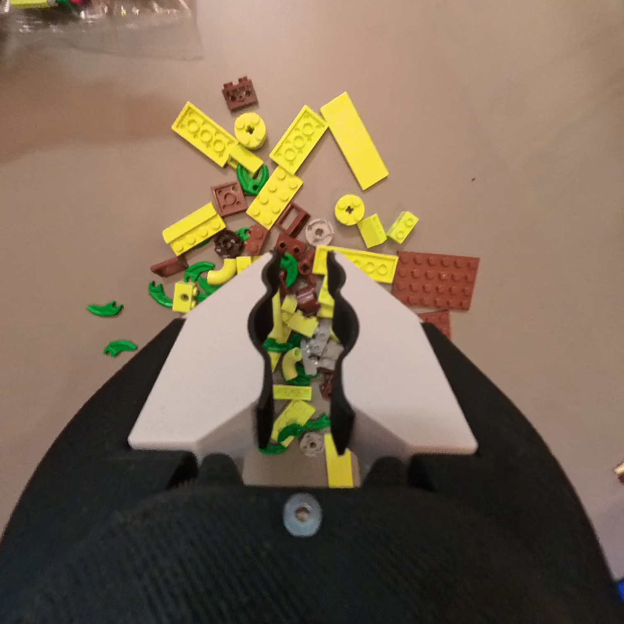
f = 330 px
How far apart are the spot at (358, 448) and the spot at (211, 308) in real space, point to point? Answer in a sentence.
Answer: It comes to 5.5 centimeters.
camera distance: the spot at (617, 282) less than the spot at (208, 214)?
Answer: No
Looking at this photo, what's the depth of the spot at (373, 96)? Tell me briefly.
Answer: About 17.0 centimeters.
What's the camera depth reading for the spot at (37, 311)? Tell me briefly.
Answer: Somewhere near 19.3 centimeters.
